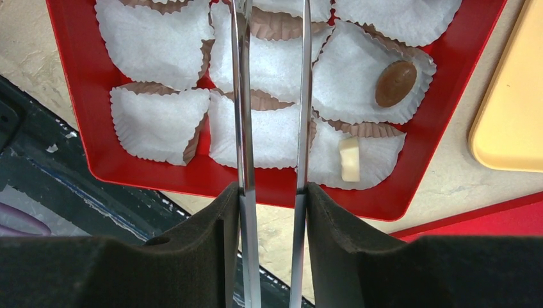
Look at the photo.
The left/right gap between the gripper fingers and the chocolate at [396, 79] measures 9.1 cm to the right.
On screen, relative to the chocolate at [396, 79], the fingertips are lower.
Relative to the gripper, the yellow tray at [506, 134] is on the right.
